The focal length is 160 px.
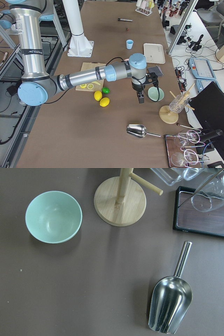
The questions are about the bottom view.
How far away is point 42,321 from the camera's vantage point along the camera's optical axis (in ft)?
1.306

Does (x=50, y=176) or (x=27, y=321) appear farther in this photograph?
(x=50, y=176)

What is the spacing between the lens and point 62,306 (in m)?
0.408

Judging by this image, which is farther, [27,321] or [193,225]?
[193,225]

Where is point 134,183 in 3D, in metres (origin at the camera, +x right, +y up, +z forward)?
(0.064, 0.196, 0.470)

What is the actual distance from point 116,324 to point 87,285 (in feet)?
0.401

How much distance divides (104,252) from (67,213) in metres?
0.145

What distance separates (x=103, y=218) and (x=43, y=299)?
0.263 metres

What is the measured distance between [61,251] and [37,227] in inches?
3.37

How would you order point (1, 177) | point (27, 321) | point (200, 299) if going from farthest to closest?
point (1, 177) → point (200, 299) → point (27, 321)

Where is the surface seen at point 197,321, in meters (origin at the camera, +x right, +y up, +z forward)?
(0.222, -0.183, 0.421)

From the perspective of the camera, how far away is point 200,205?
18.83 inches

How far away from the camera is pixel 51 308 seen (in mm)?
405

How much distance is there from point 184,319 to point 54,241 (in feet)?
1.275

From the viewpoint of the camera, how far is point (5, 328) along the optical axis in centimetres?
39.0

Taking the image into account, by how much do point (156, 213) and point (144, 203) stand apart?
0.154 ft

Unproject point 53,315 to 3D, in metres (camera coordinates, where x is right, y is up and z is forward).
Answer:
(-0.146, -0.159, 0.403)

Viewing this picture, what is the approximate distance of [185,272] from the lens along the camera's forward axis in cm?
44.3

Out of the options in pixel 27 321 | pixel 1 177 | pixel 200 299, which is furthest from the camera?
pixel 1 177

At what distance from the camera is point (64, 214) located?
1.442 feet

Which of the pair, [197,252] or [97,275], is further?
[197,252]

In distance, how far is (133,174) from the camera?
12.94 inches

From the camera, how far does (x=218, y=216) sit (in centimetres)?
47.6
